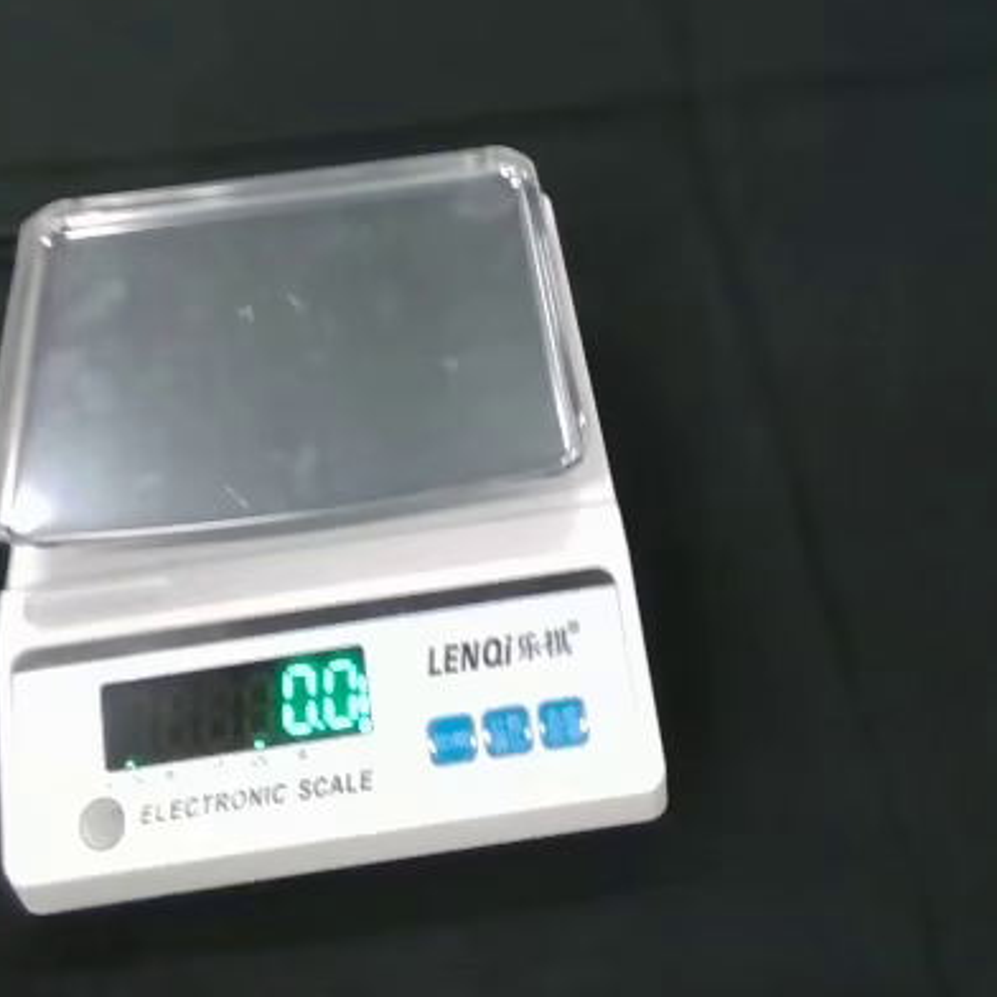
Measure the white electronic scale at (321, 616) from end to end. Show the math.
Actual size ~ 18.3 cm
Opposite edges: (11, 564), (610, 473)
Size in pixels = sqrt((610 - 11)**2 + (564 - 473)**2) = 606 px
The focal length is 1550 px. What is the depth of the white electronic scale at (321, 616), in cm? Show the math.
Distance from the camera = focal length * actual size / size in pixels = 1550 * 18.3 / 606 = 46.8 cm
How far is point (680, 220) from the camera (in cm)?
64.4
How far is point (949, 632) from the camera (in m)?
0.494
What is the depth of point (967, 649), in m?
0.490
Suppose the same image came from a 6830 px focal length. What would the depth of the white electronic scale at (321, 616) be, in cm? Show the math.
Distance from the camera = focal length * actual size / size in pixels = 6830 * 18.3 / 606 = 206.3 cm
